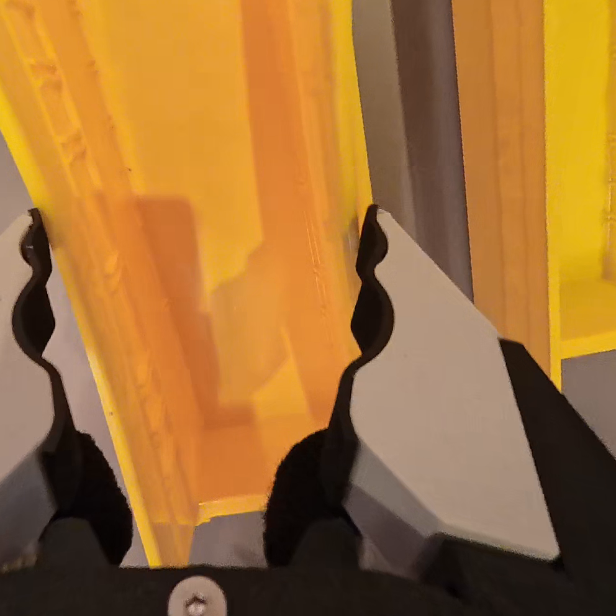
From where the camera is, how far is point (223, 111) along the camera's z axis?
22.1 cm

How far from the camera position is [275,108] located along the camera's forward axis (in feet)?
0.736

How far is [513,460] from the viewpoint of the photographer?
78mm

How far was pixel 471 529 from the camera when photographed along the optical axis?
0.226 feet

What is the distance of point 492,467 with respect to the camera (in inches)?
3.02

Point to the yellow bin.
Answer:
[158,53]

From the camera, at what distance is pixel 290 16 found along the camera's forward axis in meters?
0.174

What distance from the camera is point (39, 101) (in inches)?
5.38

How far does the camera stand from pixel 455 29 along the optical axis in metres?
0.262
